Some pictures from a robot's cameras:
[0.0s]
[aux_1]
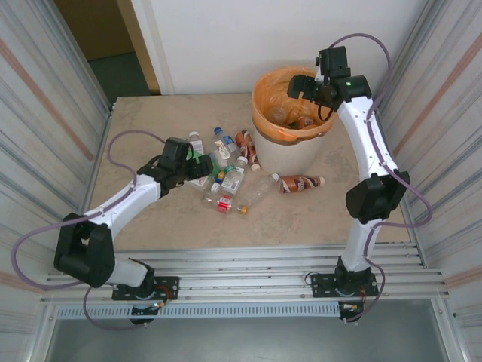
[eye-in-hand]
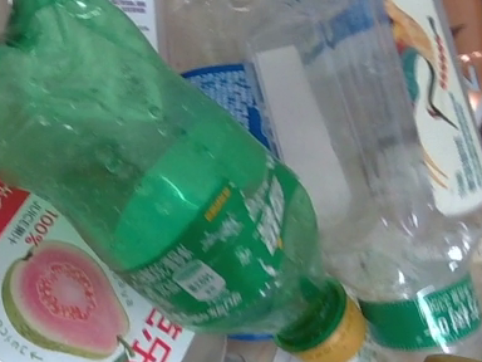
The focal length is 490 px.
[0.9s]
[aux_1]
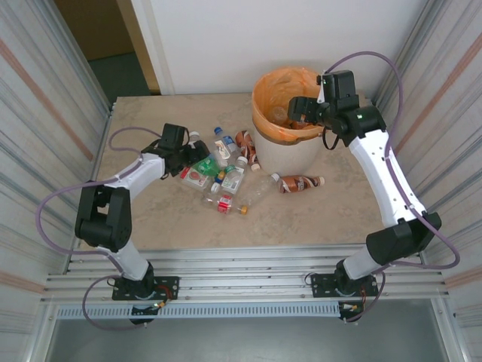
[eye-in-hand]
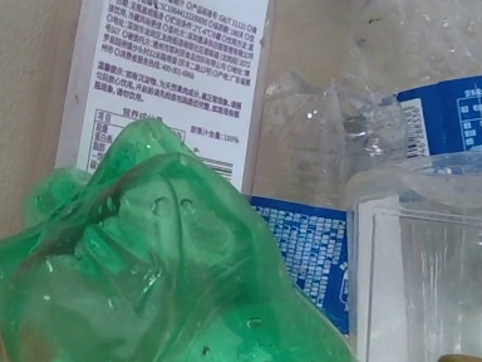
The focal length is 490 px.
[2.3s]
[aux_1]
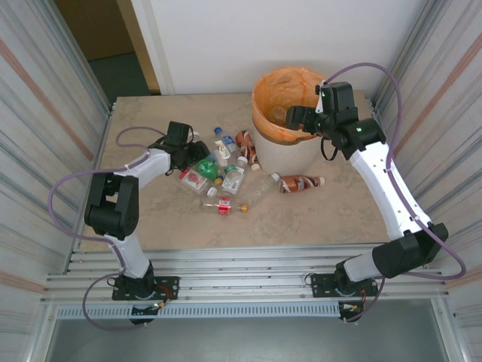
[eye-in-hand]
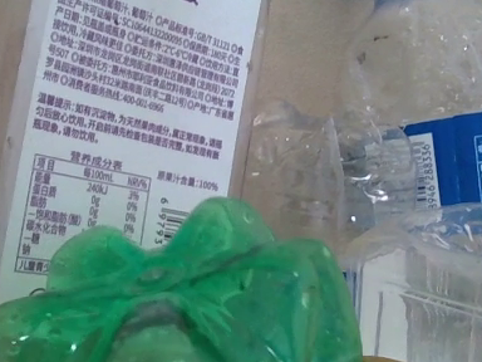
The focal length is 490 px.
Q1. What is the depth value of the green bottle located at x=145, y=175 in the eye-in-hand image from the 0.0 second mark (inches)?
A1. I'd say 5.0 inches.

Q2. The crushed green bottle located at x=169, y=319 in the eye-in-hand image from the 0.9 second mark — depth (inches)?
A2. That's 3.1 inches.

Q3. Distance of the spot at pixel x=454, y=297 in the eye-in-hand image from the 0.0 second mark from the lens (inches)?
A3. I'd estimate 6.9 inches.

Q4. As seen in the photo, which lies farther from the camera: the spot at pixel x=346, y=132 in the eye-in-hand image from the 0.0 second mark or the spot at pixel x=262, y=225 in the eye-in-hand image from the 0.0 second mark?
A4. The spot at pixel x=346, y=132 in the eye-in-hand image from the 0.0 second mark.

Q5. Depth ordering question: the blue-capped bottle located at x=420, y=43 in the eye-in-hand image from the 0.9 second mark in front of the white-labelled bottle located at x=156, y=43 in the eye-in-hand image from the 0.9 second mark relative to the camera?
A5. no

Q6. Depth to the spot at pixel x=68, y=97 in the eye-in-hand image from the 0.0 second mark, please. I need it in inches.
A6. Maybe 4.7 inches.

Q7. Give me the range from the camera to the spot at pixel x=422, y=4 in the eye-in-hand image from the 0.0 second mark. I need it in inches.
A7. Somewhere near 6.6 inches.

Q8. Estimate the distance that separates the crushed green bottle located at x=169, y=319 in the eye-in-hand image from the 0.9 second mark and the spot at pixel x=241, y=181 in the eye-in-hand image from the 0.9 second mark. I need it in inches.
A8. 3.2 inches or so.

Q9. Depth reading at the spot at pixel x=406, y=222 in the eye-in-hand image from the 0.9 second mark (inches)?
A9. About 6.2 inches from the camera.

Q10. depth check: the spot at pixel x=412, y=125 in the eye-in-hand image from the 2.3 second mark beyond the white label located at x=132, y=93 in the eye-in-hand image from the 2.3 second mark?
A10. yes

